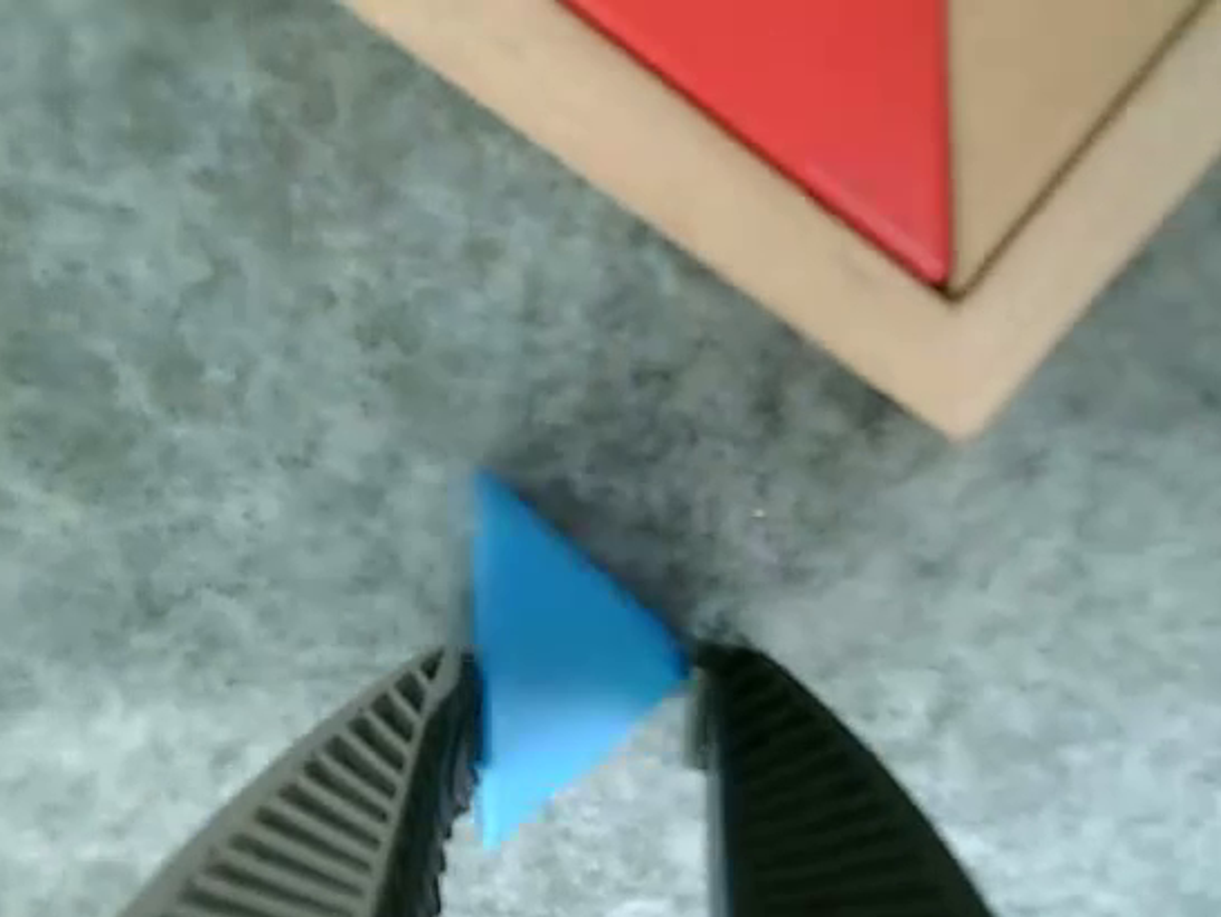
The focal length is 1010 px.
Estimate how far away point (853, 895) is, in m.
0.085
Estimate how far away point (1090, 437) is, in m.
0.111
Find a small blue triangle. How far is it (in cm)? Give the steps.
Position in the image: (578, 660)
Edges: (480, 659), (684, 655)
Size in pixels = √((684 - 480)² + (659 - 655)²) = 204 px
True size ≈ 2.4 cm
Depth = focal length × true size / size in pixels = 1010 × 2.4 / 204 = 11.9 cm
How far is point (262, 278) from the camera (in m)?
0.098
